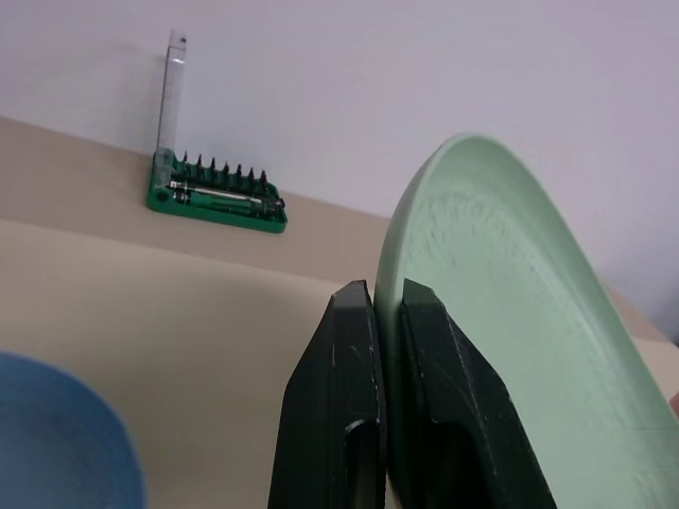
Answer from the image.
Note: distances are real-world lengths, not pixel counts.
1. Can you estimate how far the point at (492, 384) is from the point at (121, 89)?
~51.5 cm
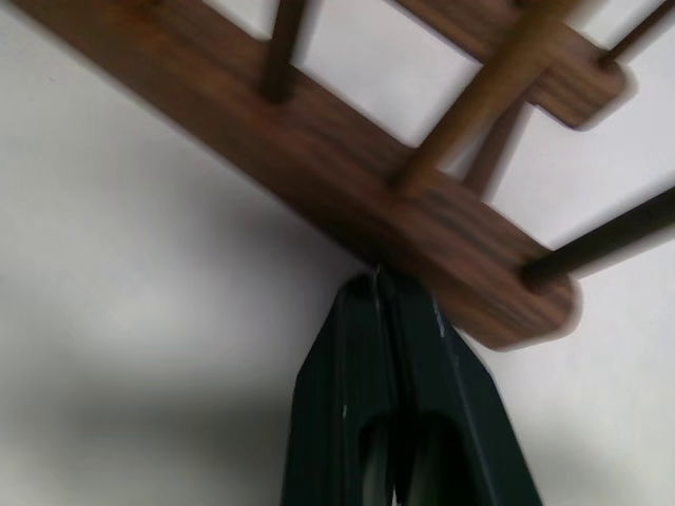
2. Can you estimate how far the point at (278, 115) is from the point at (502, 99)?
~4.8 cm
